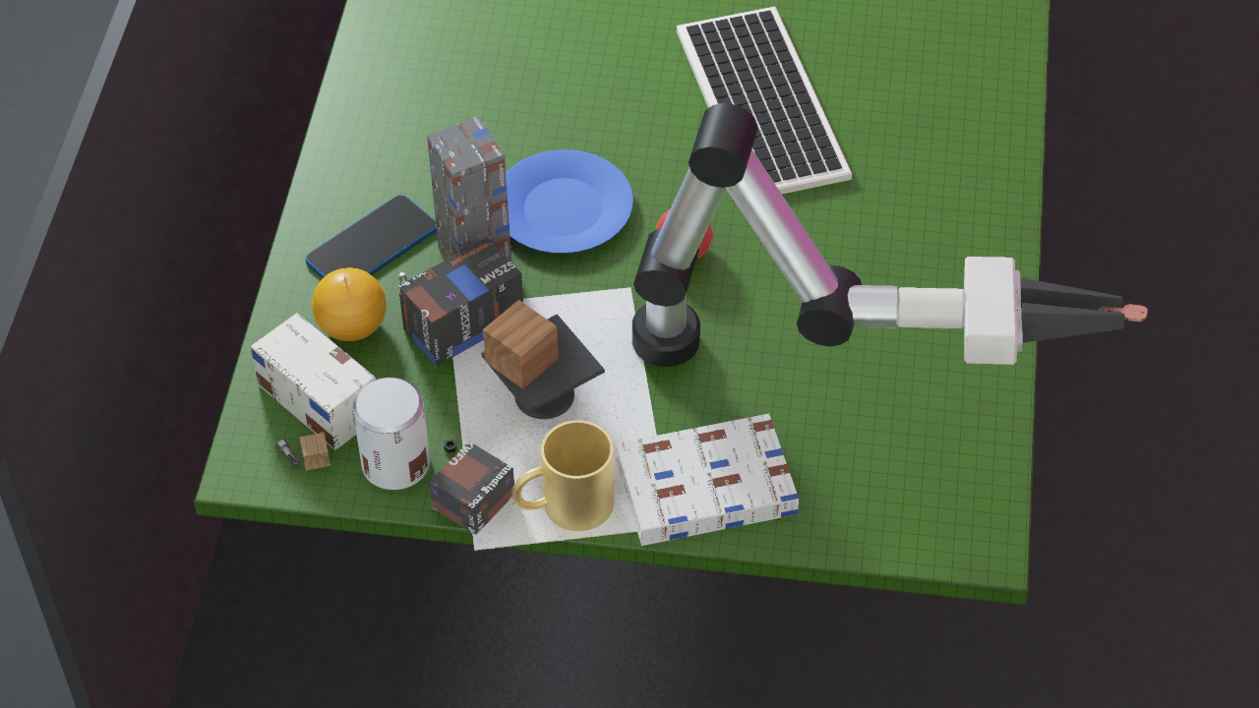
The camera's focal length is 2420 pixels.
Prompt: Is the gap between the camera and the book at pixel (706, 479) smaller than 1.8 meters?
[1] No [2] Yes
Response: 1

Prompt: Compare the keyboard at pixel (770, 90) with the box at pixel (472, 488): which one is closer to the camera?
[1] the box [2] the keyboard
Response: 1

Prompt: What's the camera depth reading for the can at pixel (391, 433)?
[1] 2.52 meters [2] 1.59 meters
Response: 1

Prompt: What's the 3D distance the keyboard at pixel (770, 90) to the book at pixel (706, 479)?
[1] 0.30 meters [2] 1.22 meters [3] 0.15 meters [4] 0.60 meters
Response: 4

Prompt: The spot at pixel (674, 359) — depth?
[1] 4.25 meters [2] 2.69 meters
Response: 2

